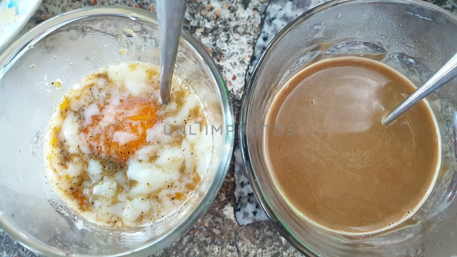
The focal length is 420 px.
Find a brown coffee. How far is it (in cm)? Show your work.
Location: (352, 146)
Endpoints: (300, 70), (403, 220)
Apparent span = sqrt((403 - 300)^2 + (220 - 70)^2) = 182 px
True span: about 6.7 cm
Depth = focal length * true span / apparent span = 420 * 6.7 / 182 = 15.5 cm
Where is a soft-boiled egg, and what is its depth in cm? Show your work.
Location: (127, 146)
Endpoints: (49, 178), (204, 113)
Apparent span = sqrt((204 - 49)^2 + (178 - 113)^2) = 168 px
True span: about 6.3 cm
Depth = focal length * true span / apparent span = 420 * 6.3 / 168 = 15.8 cm
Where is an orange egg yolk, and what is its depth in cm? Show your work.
Location: (122, 122)
Endpoints: (92, 149), (155, 104)
Apparent span = sqrt((155 - 92)^2 + (149 - 104)^2) = 77 px
True span: about 2.9 cm
Depth = focal length * true span / apparent span = 420 * 2.9 / 77 = 15.8 cm
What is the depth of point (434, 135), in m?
0.159
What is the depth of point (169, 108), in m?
0.158
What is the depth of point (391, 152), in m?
0.154
